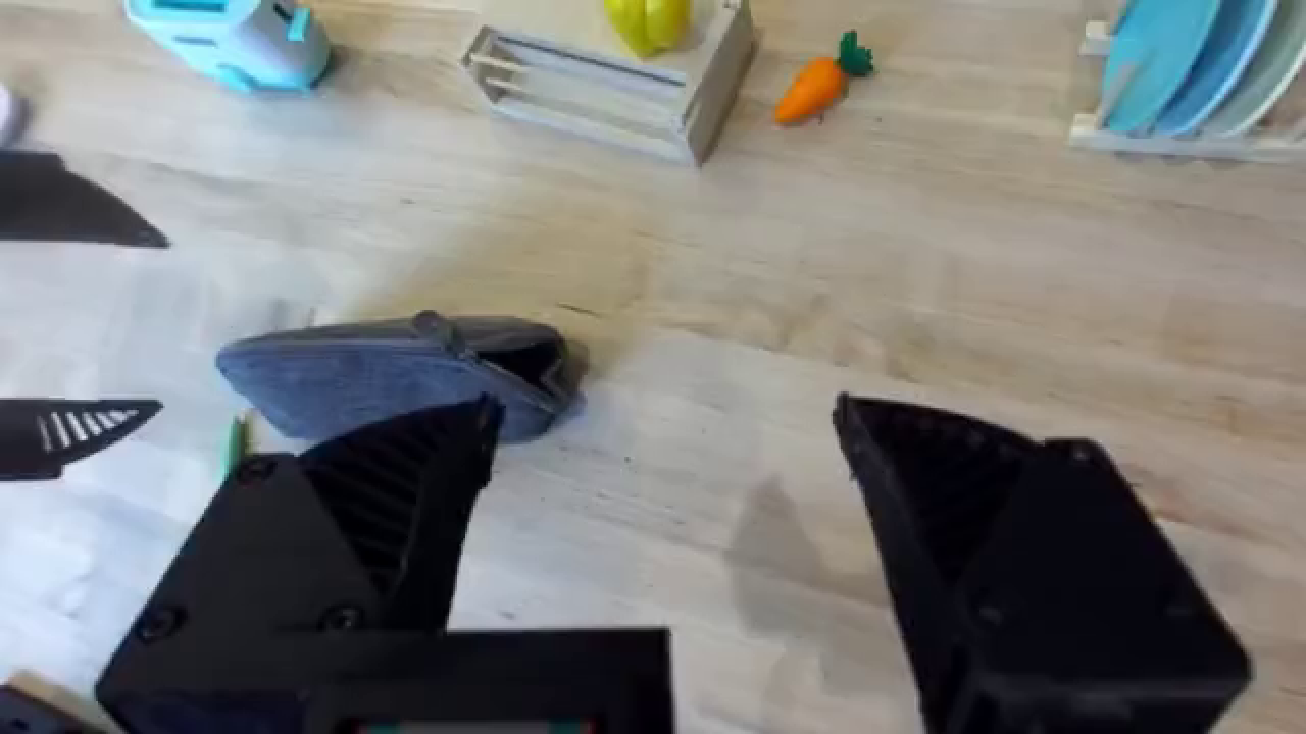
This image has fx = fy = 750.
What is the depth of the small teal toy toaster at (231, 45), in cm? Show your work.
Real size ≈ 13.1 cm
Edge pixels: (164, 45), (329, 45)
Size in pixels = 329 − 164 = 165 px
Distance from the camera = focal length × real size / size in pixels = 750 × 13.1 / 165 = 59.5 cm
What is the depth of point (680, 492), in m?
0.48
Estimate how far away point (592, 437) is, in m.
0.51
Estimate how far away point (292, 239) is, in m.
0.61
